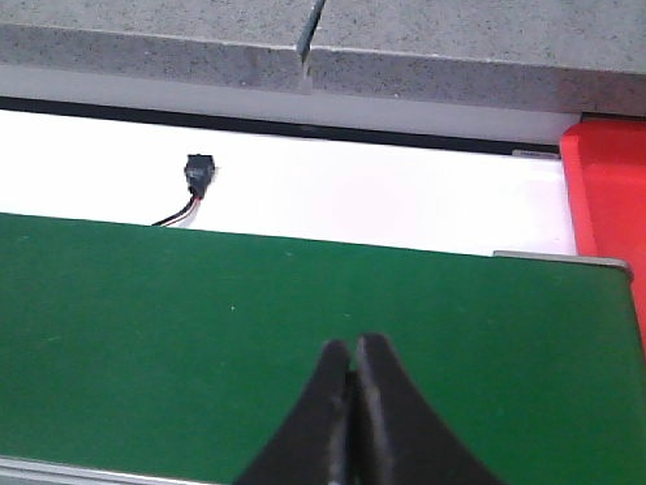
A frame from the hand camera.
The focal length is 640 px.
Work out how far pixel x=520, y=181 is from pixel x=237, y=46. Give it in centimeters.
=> 24.9 cm
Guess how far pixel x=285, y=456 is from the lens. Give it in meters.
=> 0.078 m
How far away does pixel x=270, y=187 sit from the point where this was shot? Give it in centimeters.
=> 52.0 cm
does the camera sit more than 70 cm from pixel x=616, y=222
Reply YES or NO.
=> NO
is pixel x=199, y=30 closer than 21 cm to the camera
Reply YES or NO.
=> NO
